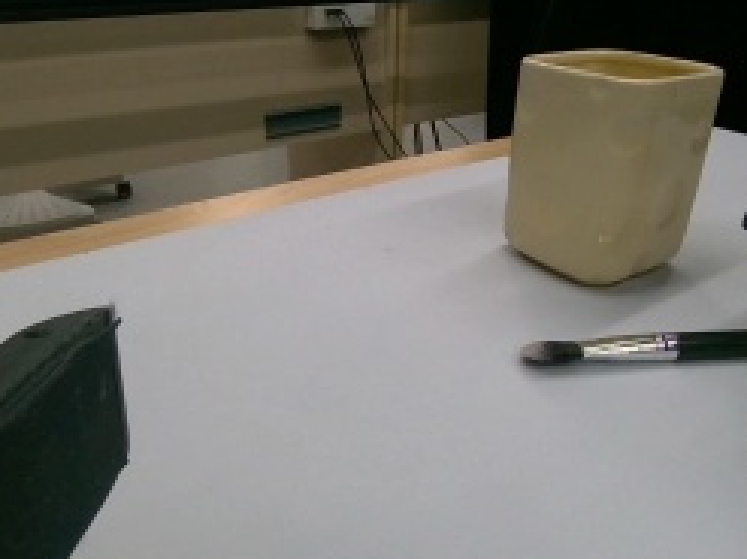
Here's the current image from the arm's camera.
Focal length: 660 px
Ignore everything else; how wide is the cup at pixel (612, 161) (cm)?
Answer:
Around 9.7 cm
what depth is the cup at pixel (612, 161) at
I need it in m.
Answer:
Around 0.318 m
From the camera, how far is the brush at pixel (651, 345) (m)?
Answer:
Around 0.292 m
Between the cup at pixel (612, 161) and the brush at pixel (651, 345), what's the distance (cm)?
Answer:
Around 9.1 cm
